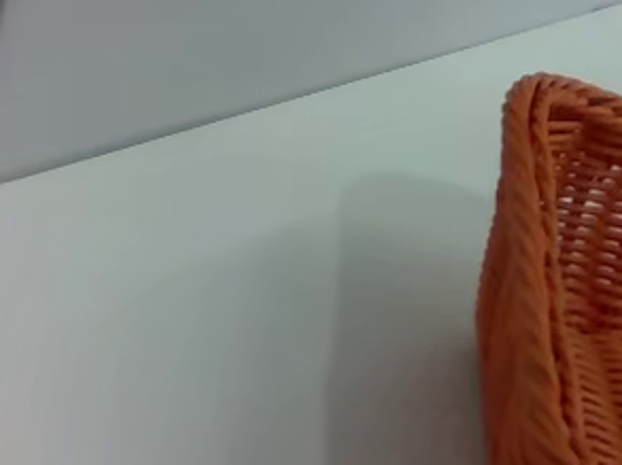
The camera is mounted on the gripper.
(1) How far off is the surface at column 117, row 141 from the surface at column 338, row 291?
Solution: About 9.7 centimetres.
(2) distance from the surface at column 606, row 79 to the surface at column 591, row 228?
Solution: About 19.6 centimetres.
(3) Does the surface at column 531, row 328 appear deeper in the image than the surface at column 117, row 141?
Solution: Nope.
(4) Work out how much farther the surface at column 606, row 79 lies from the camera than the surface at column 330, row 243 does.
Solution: About 16.0 centimetres.
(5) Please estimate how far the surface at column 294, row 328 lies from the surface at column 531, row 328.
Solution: About 12.2 centimetres.
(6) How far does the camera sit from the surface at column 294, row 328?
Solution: About 45.0 centimetres.
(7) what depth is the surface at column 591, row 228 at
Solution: About 47.3 centimetres.
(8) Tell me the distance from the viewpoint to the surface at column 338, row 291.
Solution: About 47.1 centimetres.
